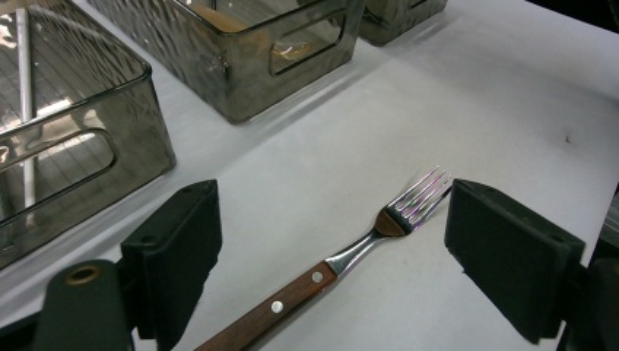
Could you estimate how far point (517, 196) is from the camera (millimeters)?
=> 236 mm
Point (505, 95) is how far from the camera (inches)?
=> 12.2 in
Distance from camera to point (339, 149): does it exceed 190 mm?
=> Yes
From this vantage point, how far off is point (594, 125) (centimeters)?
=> 29.8 cm
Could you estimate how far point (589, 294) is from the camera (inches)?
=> 2.4 in
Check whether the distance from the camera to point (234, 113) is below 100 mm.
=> No
